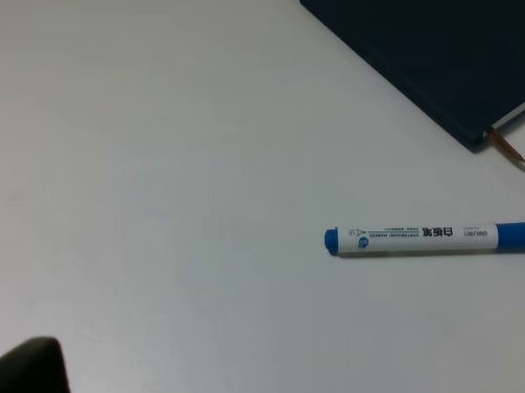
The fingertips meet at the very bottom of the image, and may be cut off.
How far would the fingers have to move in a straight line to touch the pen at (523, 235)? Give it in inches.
11.5 in
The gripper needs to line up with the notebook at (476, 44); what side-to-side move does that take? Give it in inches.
4.9 in right
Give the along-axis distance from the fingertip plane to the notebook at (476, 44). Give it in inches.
15.0 in
